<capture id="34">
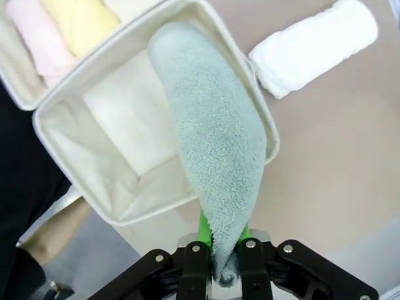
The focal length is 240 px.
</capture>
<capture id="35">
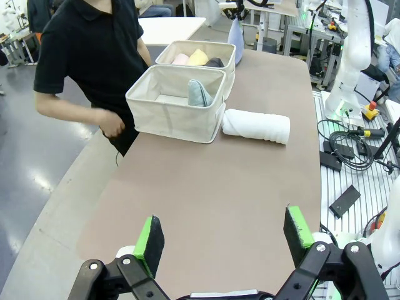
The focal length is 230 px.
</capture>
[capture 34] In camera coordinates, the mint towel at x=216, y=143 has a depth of 140mm.
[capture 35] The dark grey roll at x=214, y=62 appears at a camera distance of 887mm.
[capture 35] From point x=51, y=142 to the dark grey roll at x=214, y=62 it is 1934mm.
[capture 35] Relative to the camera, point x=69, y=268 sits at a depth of 1209mm.
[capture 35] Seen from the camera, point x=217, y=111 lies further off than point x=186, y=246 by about 189mm.
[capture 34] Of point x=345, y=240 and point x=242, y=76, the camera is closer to point x=242, y=76.
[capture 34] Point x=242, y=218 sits 123mm from the camera.
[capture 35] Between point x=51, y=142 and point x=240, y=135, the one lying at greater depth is point x=51, y=142.
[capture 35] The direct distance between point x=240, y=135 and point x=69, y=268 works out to 1398mm.
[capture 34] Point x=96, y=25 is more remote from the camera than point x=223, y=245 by 169mm.
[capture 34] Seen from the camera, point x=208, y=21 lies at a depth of 236mm.
